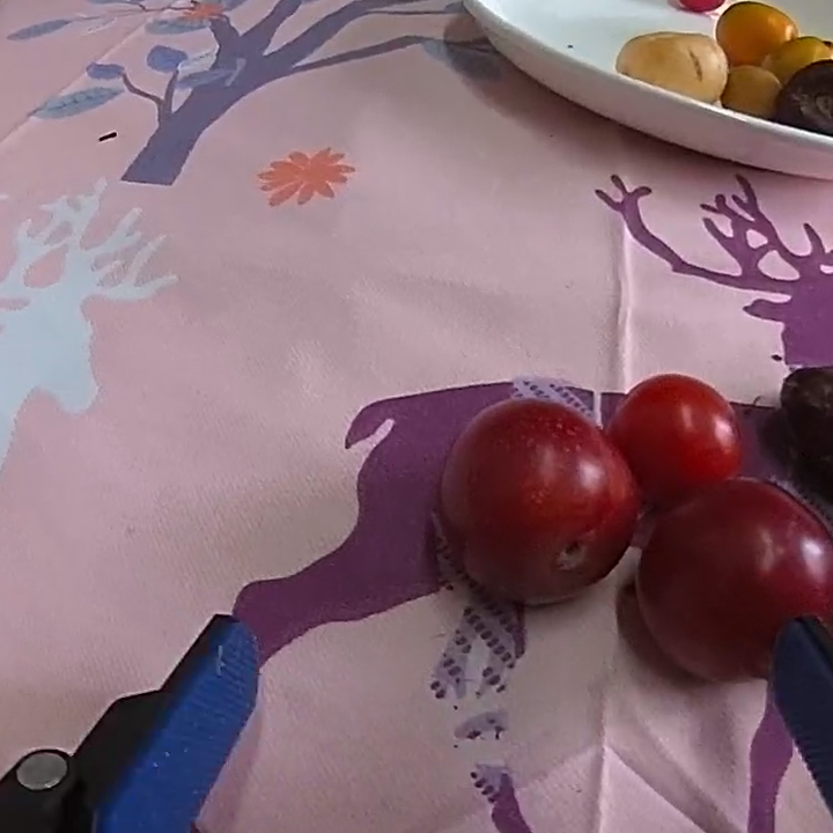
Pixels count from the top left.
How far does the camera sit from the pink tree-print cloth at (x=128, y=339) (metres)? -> 0.176
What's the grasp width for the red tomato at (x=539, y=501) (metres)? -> 0.036
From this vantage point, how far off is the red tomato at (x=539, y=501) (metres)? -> 0.126
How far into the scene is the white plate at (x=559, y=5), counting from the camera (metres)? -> 0.321
